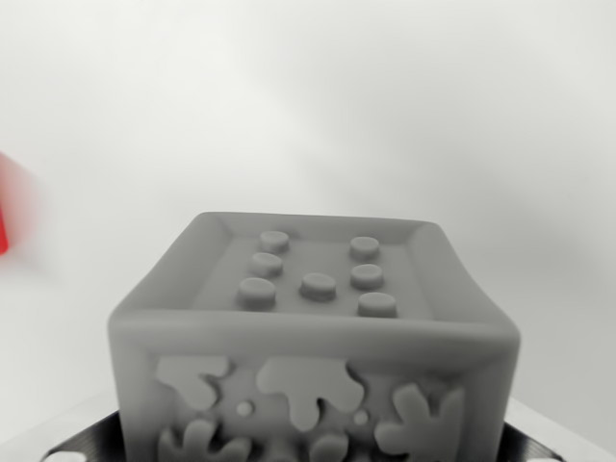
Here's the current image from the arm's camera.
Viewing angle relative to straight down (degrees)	16 deg
